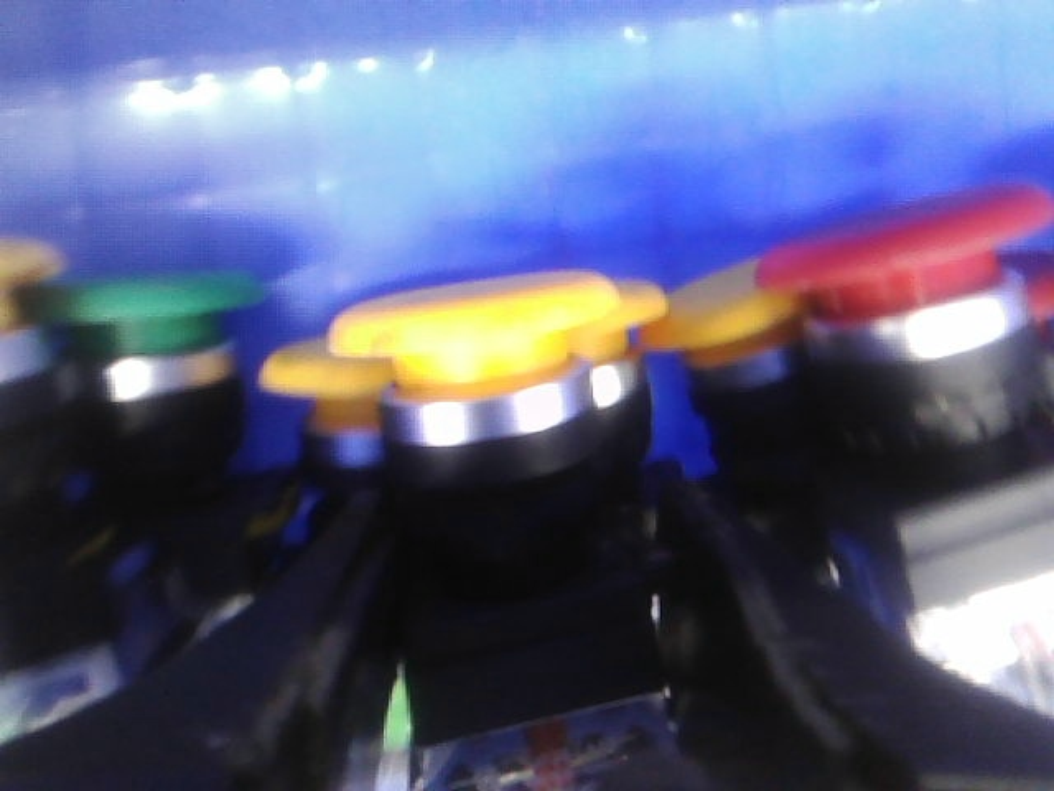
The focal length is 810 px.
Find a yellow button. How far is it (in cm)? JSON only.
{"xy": [496, 328], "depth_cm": 9.8}
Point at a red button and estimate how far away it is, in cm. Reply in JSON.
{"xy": [919, 254], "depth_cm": 9.8}
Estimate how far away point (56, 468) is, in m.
0.104
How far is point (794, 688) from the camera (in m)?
0.075
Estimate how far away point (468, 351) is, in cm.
10.1
